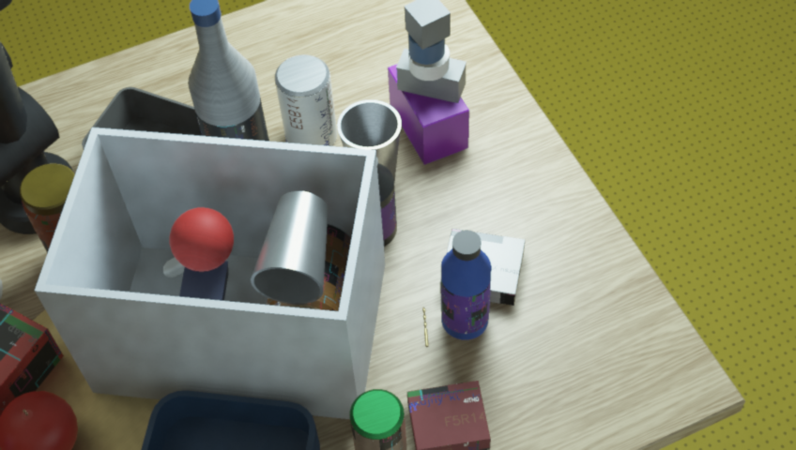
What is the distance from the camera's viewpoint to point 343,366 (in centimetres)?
115.4

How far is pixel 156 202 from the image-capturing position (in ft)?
4.281

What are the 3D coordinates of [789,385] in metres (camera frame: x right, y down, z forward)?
(0.767, 0.315, 2.272)

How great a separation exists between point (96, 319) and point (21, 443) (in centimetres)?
16.5

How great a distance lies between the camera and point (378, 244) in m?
1.283

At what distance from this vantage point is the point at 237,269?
1.367m

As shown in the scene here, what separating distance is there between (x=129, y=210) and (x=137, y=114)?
0.714ft

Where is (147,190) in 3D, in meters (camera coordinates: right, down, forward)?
(-0.277, -0.038, 1.286)

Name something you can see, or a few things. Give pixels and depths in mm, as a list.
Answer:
- bottle (222,82): 1256 mm
- block (427,22): 1298 mm

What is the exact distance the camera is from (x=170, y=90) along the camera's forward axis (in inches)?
60.34

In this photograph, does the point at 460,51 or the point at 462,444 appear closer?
the point at 462,444

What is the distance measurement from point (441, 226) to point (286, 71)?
10.29 inches

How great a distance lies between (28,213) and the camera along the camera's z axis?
1.266m

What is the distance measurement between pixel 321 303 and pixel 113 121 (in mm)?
439

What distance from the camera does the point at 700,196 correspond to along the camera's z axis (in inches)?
99.71

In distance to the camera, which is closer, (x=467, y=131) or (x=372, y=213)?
(x=372, y=213)

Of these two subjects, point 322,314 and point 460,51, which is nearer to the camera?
point 322,314

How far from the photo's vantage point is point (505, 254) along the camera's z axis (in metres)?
1.338
